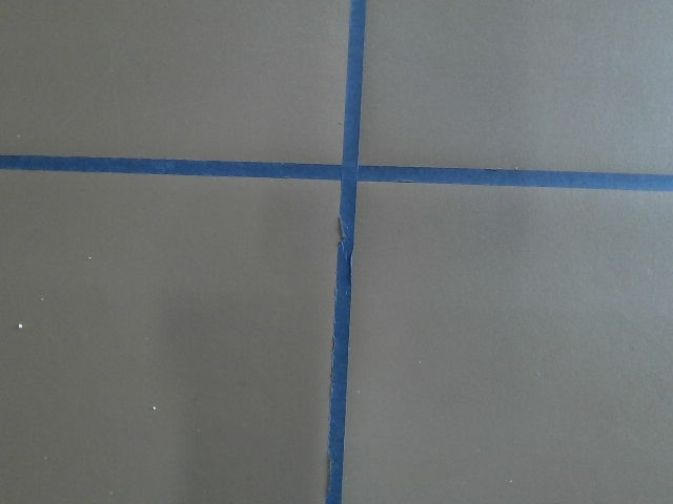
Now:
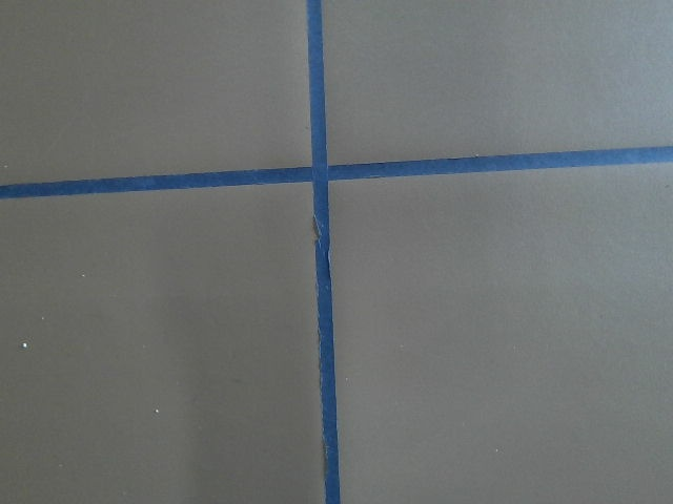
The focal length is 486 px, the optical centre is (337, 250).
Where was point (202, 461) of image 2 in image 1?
[197, 466]
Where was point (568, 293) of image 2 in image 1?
[600, 321]
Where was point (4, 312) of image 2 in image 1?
[2, 289]
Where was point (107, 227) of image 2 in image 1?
[120, 209]
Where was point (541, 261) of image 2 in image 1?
[574, 285]
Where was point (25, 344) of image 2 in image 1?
[21, 325]
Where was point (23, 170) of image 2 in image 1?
[37, 142]
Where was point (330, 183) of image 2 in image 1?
[359, 183]
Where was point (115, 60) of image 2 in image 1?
[144, 35]
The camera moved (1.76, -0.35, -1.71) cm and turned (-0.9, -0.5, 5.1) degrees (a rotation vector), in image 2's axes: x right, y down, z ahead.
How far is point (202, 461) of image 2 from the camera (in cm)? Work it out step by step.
Match in image 1: (197, 466)
Lens distortion: small
Without the rotation = (197, 466) rotated by (0.9, 0.5, -5.1) degrees = (222, 468)
Shift in x = 222 - 202 = 20 px
Pixels from centre = 222 - 337 = -115 px
Depth = (focal length * move right - pixels from centre * move ahead) / shift = (486 * 1.76 - (-115) * (-1.71)) / 20 = (855.36 - 196.65) / 20 = 658.71 / 20 = 32.9 cm
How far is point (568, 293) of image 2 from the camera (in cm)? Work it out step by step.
Match in image 1: (600, 321)
Lens distortion: small
Without the rotation = (600, 321) rotated by (0.9, 0.5, -5.1) degrees = (610, 290)
Shift in x = 610 - 568 = 42 px
Pixels from centre = 610 - 337 = 273 px
Depth = (focal length * move right - pixels from centre * move ahead) / shift = (486 * 1.76 - 273 * (-1.71)) / 42 = (855.36 - (-466.83)) / 42 = 1322.19 / 42 = 31.5 cm
